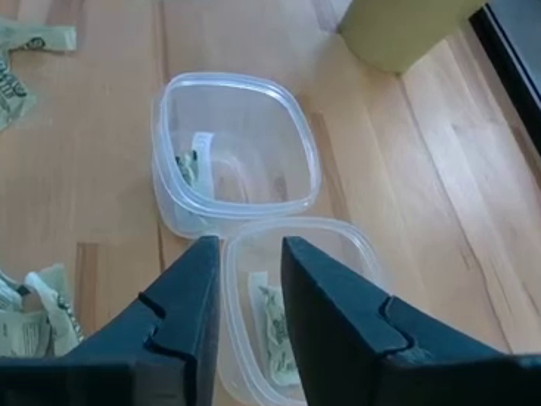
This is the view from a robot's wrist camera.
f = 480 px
Q: What's the distance to pixel (211, 105) from the camera position? Roughly is fine.
A: 0.27 m
Q: I'm trying to tell which is farther from the camera, pixel (342, 204) or pixel (245, 374).
A: pixel (342, 204)
Q: Between pixel (159, 245) and pixel (438, 71), what's closest to the camera?
A: pixel (159, 245)
